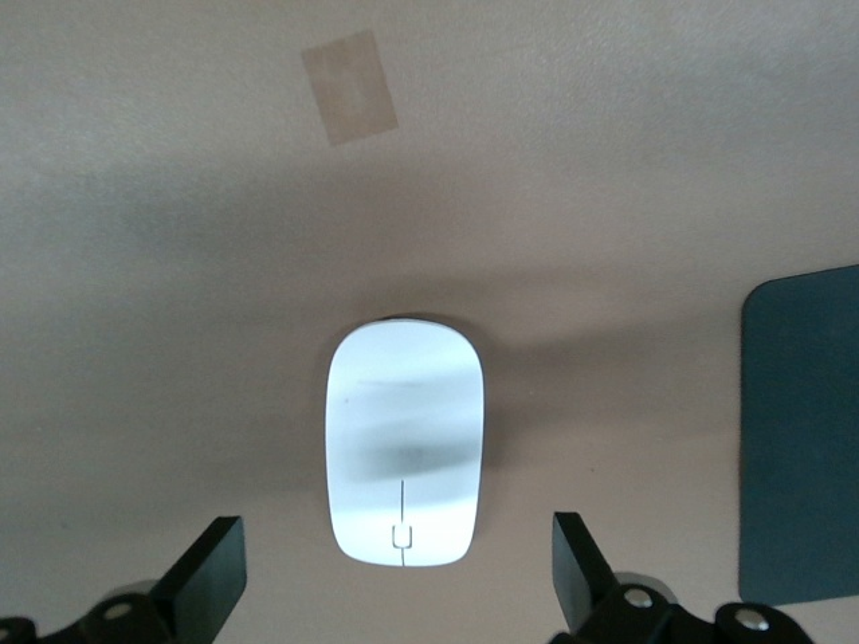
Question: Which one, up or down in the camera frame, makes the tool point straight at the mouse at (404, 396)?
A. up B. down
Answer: A

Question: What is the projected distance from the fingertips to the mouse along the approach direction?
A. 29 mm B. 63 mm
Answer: A

